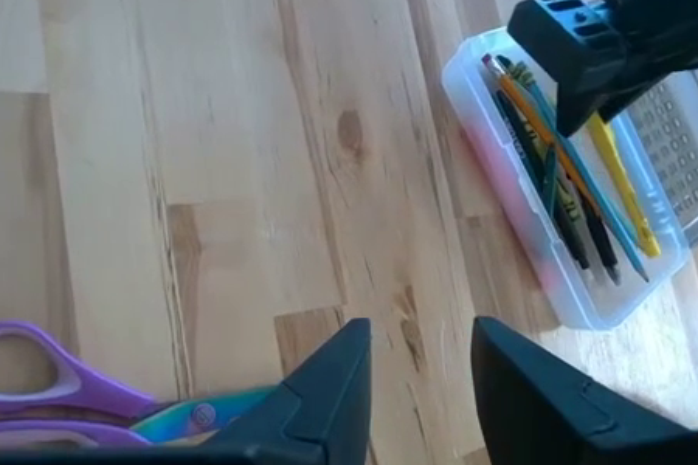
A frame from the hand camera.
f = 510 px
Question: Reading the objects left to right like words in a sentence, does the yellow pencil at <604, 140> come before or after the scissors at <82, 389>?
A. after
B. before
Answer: A

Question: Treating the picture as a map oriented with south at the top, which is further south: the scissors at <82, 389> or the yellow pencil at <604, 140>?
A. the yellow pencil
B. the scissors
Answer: A

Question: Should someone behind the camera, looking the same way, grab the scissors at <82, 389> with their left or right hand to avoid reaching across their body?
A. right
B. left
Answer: B

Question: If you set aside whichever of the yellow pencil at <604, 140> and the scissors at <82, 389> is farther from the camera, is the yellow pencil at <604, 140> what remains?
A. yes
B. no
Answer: B

